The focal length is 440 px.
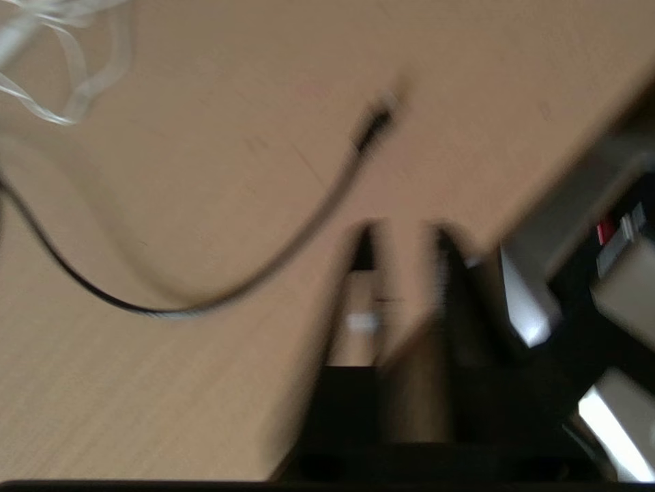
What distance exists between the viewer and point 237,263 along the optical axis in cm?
35.3

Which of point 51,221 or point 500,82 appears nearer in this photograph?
point 500,82

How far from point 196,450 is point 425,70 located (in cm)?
32.6

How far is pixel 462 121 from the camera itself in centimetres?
31.9

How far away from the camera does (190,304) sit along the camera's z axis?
355 mm

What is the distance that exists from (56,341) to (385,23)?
370 mm

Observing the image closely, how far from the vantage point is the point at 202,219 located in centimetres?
37.1

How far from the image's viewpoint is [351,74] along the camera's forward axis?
0.352 m

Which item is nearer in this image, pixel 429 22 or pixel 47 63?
pixel 429 22

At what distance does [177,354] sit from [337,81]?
0.246 m

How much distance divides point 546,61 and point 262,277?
0.262 meters

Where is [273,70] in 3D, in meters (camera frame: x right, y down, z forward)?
(-0.042, -0.142, 0.365)

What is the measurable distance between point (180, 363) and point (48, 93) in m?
0.267

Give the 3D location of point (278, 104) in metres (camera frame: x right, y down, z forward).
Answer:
(-0.039, -0.114, 0.362)

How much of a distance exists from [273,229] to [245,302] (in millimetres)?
59

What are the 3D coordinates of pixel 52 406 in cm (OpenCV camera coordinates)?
(-22.0, 13.0, 37.2)

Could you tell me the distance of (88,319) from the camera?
381 mm

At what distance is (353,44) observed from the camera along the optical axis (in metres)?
0.353

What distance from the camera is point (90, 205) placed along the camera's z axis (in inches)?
15.39

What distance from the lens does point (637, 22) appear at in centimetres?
29.2
